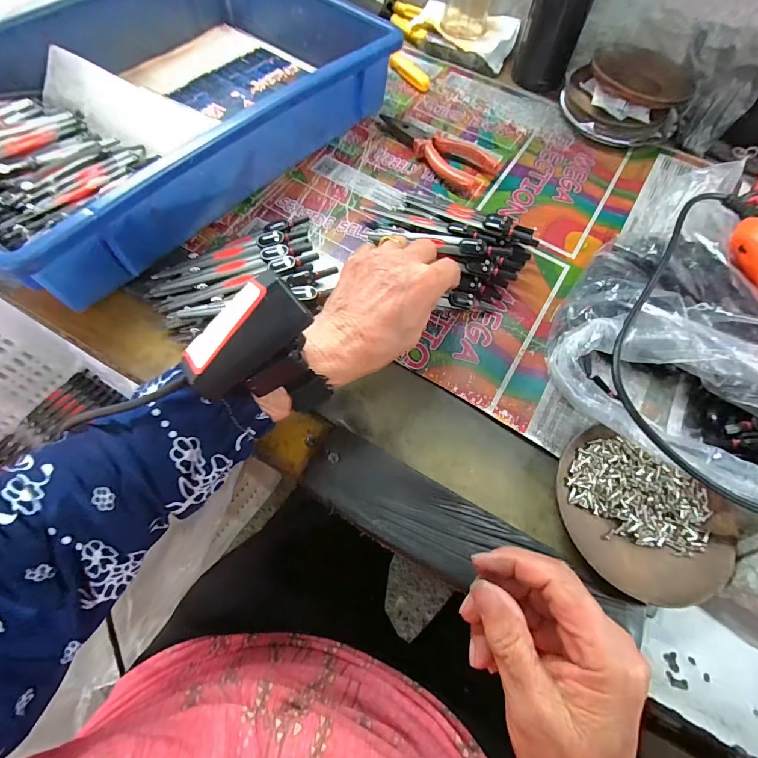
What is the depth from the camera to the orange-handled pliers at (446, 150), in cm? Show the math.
Edges: (377, 121), (493, 180)
Physical size parallel to the image plane: about 14.2 cm
Size in the image = sqrt((493 - 377)^2 + (180 - 121)^2) = 130 px
Focal length: about 390 px
Depth = focal length * physical size / size in the image = 390 * 14.2 / 130 = 42.6 cm
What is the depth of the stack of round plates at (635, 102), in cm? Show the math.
Edges: (559, 96), (691, 95)
Physical size parallel to the image plane: about 15.2 cm
Size in the image = sqrt((691 - 559)^2 + (96 - 95)^2) = 132 px
Depth = focal length * physical size / size in the image = 390 * 15.2 / 132 = 44.9 cm
